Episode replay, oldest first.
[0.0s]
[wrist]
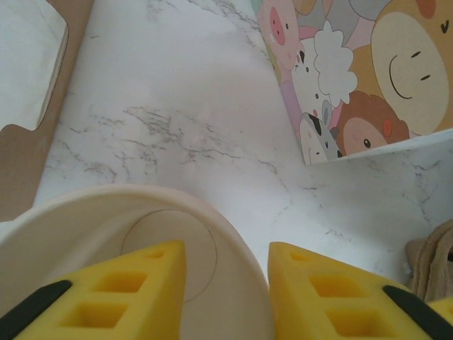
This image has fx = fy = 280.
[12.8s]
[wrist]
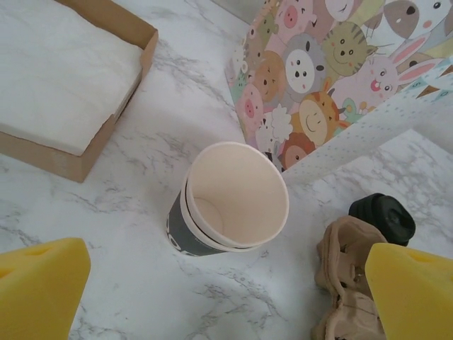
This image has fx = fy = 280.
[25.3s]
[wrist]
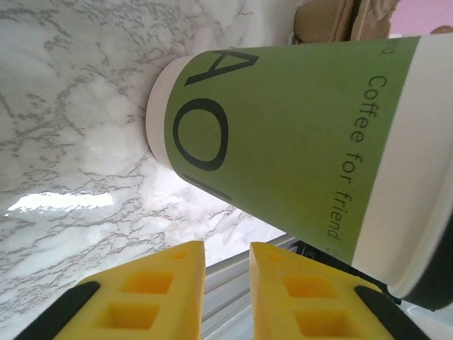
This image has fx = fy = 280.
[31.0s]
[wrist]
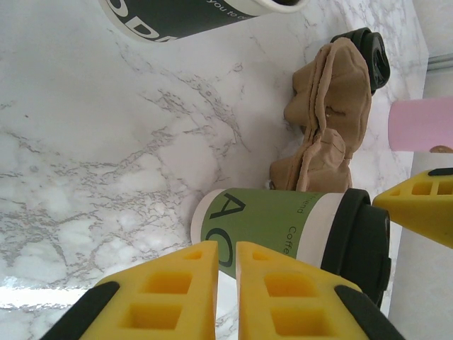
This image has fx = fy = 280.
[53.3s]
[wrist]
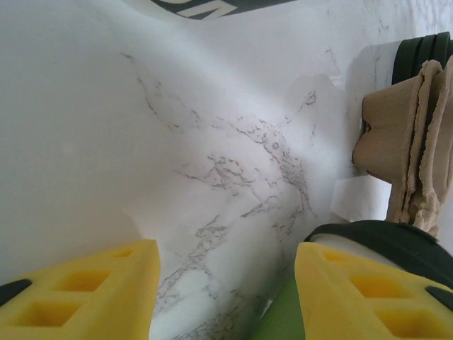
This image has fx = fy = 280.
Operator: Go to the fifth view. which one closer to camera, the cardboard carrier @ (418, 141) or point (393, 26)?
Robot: cardboard carrier @ (418, 141)
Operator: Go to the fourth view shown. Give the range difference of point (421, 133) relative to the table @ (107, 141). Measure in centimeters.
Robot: 33.7
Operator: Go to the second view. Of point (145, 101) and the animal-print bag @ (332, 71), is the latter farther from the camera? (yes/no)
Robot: no
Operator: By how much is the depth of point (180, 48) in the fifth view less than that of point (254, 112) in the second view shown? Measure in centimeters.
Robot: 28.8
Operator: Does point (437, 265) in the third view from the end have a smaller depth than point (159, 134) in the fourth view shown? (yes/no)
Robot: yes
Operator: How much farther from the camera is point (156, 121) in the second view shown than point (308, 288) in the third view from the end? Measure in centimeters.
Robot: 29.0
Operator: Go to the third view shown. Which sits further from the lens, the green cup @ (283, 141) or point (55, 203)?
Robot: point (55, 203)
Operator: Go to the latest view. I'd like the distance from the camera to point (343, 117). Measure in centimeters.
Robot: 20.3
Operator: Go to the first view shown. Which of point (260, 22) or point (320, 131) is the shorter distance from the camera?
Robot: point (320, 131)
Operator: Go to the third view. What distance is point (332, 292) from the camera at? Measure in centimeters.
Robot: 6.4
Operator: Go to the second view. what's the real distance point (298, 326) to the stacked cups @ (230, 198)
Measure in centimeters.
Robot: 17.9
